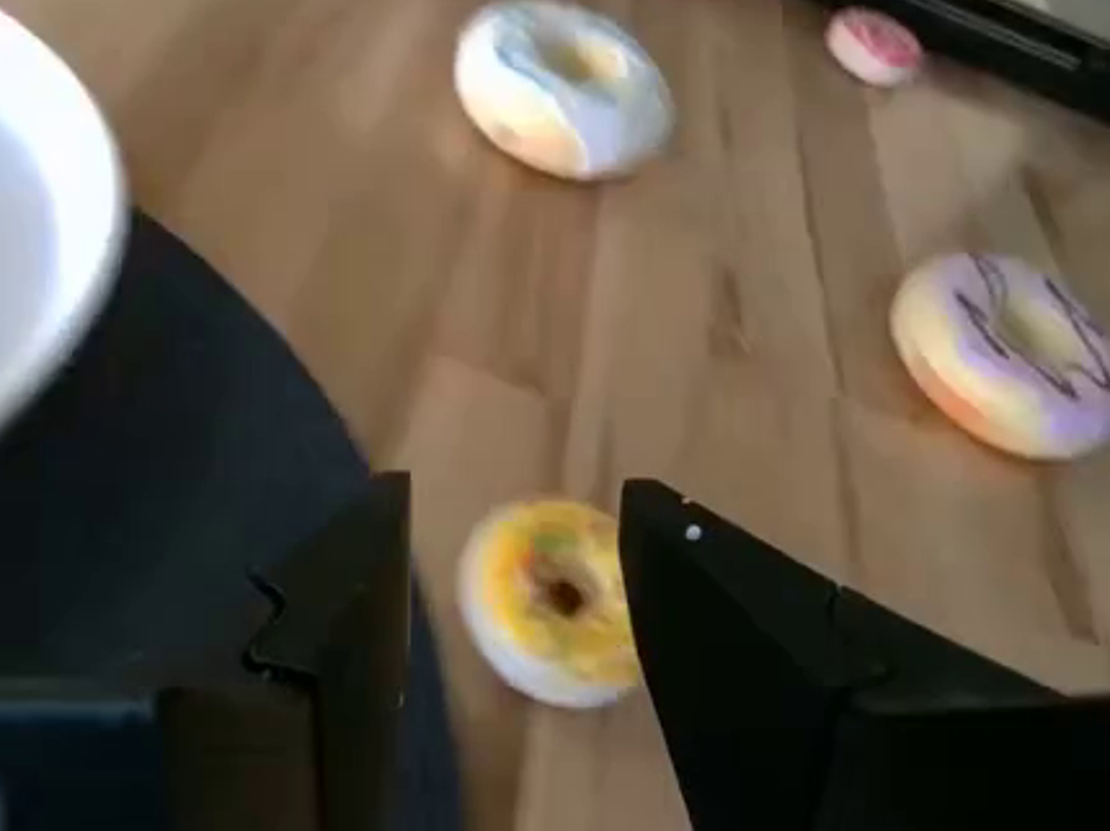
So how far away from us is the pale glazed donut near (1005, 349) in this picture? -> 27.9 centimetres
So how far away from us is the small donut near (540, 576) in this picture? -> 19.3 centimetres
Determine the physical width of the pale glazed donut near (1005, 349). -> 8.2 centimetres
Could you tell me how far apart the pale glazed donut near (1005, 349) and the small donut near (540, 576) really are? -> 19.5 centimetres
